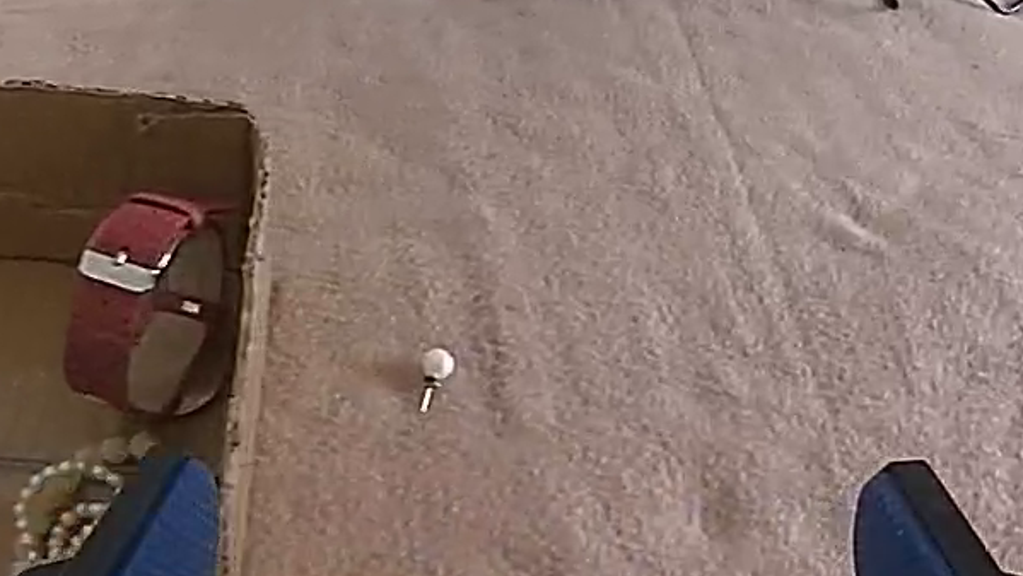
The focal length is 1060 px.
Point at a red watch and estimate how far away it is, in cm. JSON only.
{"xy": [147, 298], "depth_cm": 23.2}
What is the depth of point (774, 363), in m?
0.309
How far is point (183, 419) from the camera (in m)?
0.265
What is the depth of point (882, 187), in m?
0.377
